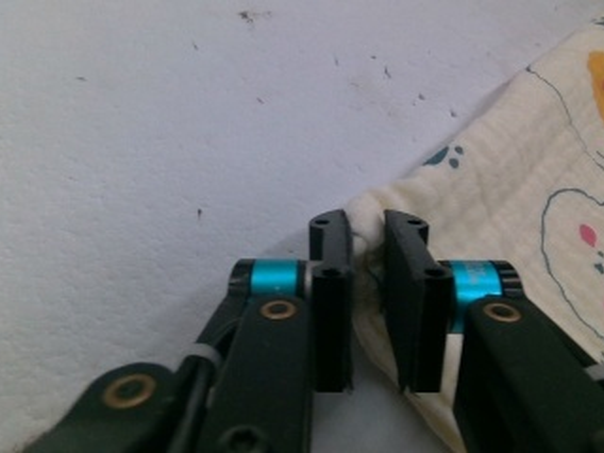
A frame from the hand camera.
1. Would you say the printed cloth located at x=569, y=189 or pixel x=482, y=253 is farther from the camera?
The printed cloth located at x=569, y=189.
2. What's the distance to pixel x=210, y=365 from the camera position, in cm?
Approx. 6.0 cm.
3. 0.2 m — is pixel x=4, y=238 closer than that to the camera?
Yes.
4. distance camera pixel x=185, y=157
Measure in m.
Approx. 0.124 m.
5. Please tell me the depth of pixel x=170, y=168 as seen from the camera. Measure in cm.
Approx. 12.1 cm.
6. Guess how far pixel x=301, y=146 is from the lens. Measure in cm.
Approx. 13.5 cm.
